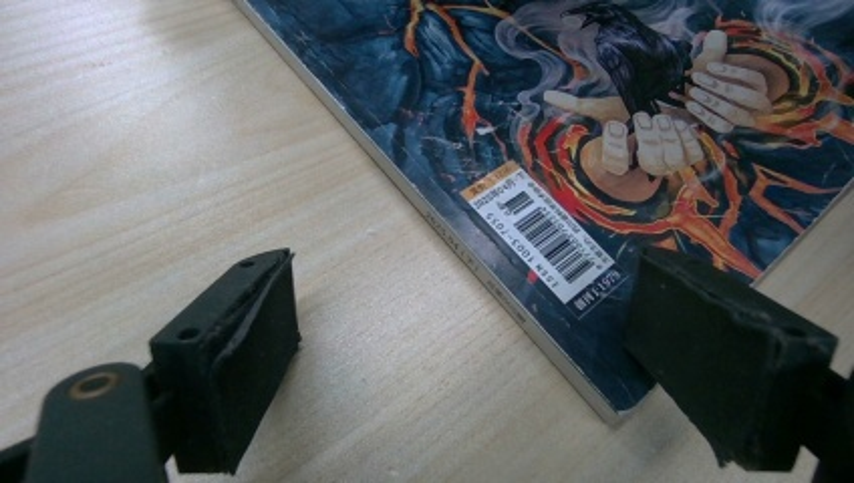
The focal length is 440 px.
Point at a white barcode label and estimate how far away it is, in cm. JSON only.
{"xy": [514, 206], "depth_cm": 11.7}
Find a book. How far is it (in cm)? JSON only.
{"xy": [585, 129], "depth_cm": 13.4}
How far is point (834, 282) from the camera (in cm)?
12.4
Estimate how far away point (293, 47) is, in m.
0.142
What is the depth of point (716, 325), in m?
0.067
